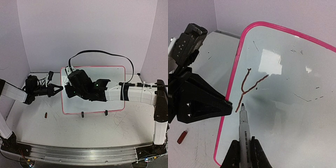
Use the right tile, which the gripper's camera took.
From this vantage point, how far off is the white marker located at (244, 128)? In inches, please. 4.3 inches.
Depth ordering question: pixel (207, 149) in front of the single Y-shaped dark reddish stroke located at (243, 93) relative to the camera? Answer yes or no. No.
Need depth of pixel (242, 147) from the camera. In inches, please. 3.4 inches.
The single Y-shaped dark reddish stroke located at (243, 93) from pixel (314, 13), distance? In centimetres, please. 41.2 centimetres.
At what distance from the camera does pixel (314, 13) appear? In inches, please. 14.0 inches.
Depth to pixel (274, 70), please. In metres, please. 0.153 metres.
